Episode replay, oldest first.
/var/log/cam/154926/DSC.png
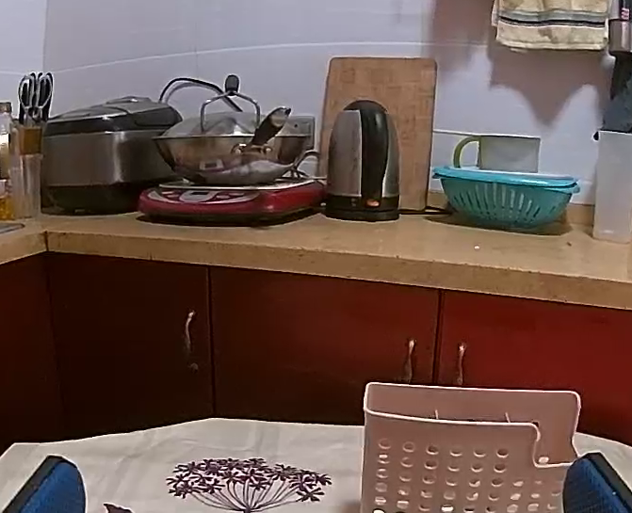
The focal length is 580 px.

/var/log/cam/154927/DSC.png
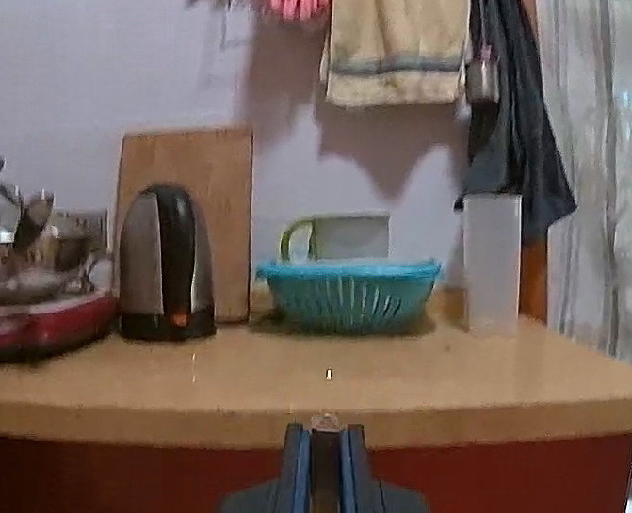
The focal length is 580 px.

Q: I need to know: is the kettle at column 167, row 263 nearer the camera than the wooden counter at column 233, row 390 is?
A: nope
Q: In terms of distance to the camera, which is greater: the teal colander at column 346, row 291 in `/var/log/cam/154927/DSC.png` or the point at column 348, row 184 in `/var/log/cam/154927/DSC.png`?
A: the point at column 348, row 184 in `/var/log/cam/154927/DSC.png`
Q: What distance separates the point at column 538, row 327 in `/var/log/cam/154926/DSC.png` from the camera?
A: ~766 mm
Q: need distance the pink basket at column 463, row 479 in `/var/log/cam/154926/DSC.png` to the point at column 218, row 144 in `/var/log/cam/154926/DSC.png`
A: ~797 mm
